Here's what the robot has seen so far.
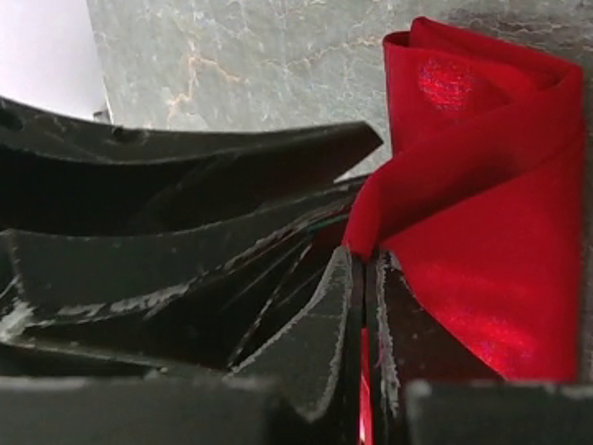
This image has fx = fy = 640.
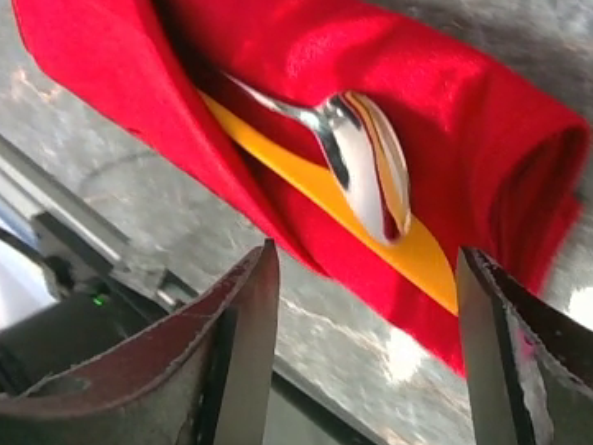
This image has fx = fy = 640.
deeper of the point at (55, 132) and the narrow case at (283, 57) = the point at (55, 132)
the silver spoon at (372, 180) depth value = 6.4 inches
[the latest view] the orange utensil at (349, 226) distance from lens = 7.1 inches
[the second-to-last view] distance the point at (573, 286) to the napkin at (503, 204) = 1.7 inches
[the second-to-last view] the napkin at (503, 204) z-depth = 6.4 inches
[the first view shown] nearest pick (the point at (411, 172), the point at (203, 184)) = the point at (411, 172)
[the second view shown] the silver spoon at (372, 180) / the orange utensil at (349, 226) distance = 0.8 inches
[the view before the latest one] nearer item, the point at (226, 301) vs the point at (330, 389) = the point at (330, 389)
